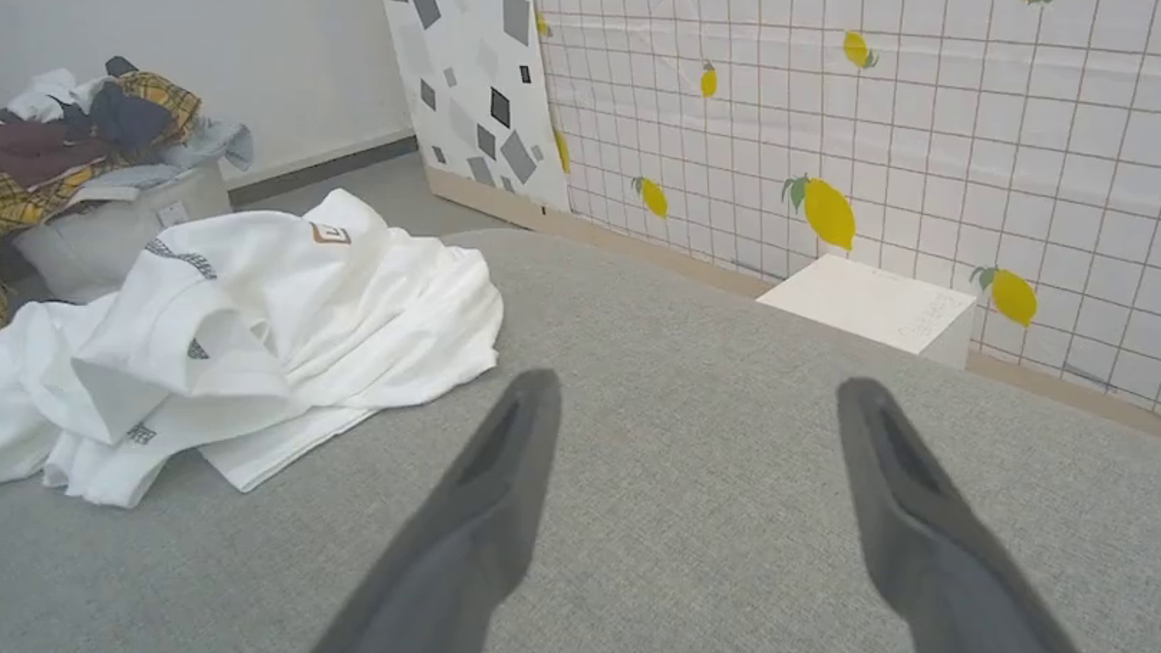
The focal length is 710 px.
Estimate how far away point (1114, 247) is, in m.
0.74
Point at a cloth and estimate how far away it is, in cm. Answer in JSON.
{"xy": [287, 325], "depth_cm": 35.7}
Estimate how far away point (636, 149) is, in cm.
117.3
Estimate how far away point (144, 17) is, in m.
1.55
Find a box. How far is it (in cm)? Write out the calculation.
Position in the image: (848, 296)
Edges: (794, 275), (971, 334)
Apparent size = √((971 − 794)² + (334 − 275)²) = 187 px
Physical size ≈ 23.3 cm
Depth = focal length × physical size / apparent size = 710 × 23.3 / 187 = 88.5 cm
